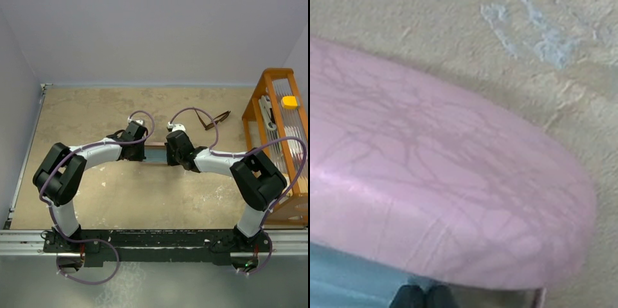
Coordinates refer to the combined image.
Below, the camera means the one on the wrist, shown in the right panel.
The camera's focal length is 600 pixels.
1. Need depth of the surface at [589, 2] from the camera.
About 15 cm
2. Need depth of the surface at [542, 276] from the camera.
About 12 cm
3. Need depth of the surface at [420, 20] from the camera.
About 15 cm
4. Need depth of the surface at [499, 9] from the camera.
About 15 cm
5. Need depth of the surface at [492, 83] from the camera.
About 15 cm
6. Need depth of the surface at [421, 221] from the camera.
About 11 cm
